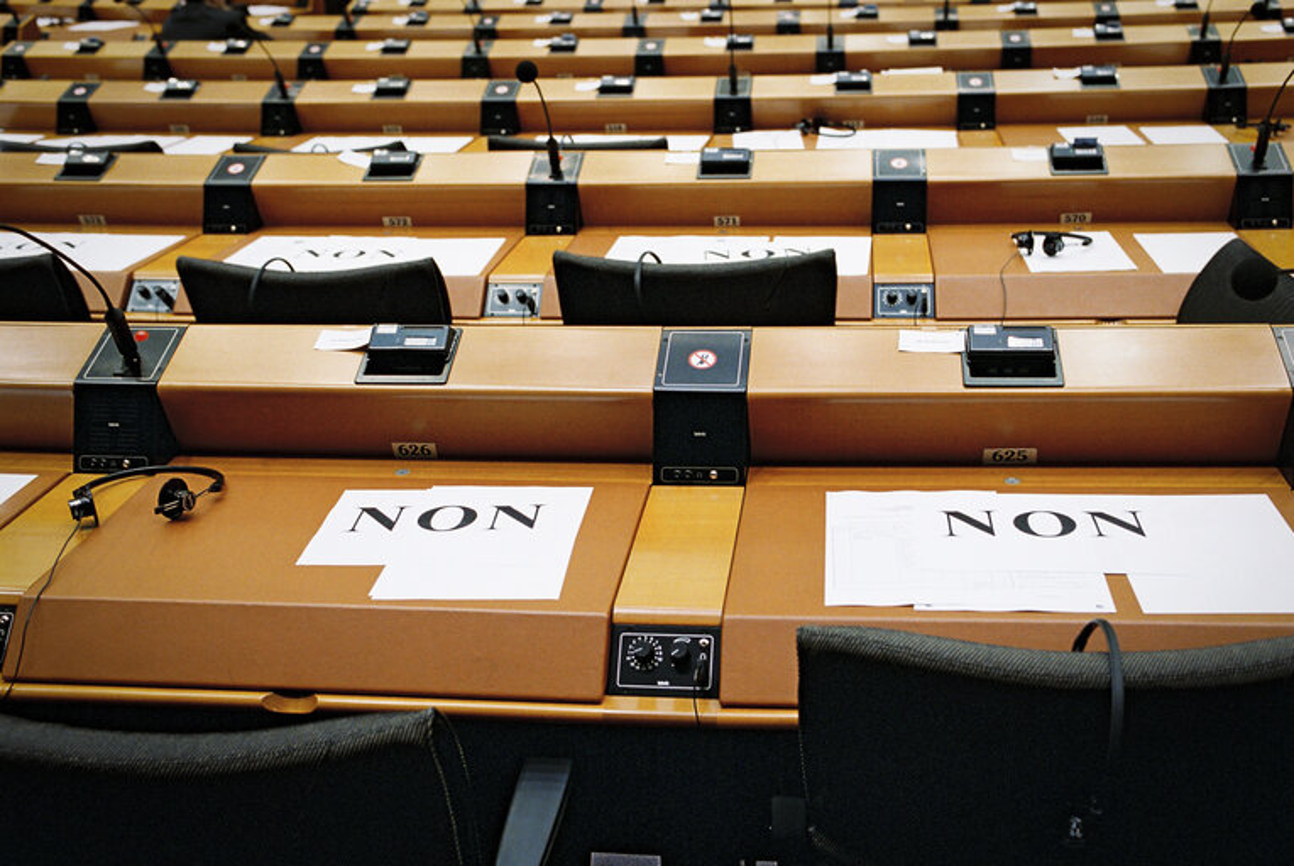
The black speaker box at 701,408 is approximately 0.11 metres in width.
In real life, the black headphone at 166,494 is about 0.18 metres long.
